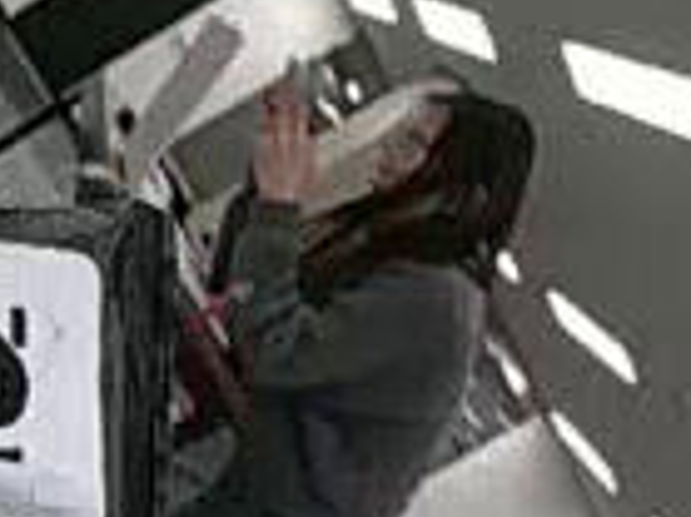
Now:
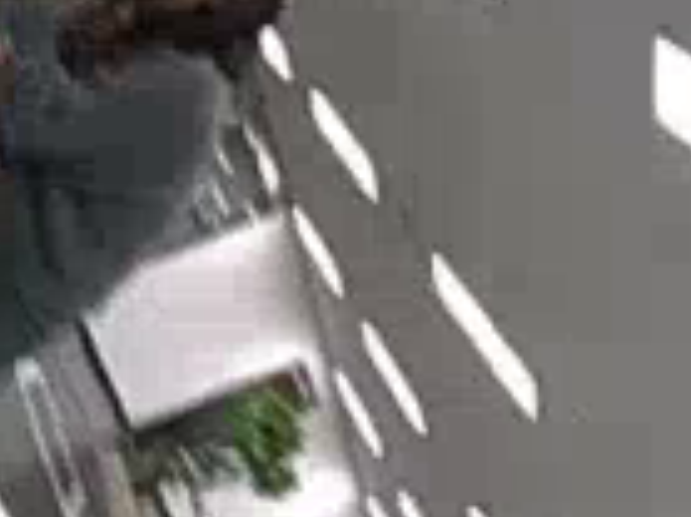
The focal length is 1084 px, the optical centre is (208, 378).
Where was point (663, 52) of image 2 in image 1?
out of view
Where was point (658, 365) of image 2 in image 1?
out of view
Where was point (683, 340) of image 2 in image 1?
out of view
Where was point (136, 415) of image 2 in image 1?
out of view
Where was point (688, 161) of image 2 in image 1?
out of view
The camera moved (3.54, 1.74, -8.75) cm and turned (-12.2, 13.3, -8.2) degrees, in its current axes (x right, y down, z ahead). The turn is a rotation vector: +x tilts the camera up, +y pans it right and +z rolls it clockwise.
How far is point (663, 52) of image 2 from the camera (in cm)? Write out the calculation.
In image 1: out of view, so can't triangulate
Depth by eye ≈ 303.6 cm
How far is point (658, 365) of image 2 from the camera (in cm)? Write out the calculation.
In image 1: out of view, so can't triangulate
Depth by eye ≈ 384.0 cm
